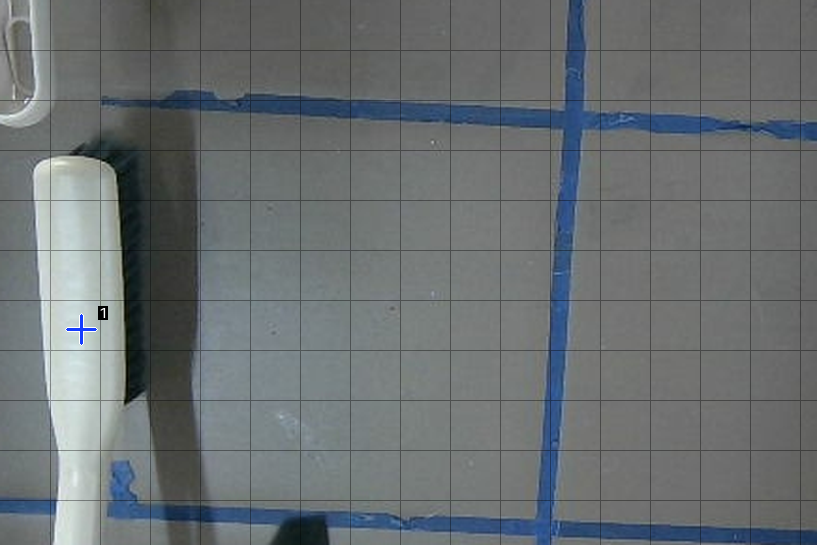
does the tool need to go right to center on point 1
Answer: No
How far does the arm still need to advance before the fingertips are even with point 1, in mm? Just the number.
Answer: 263
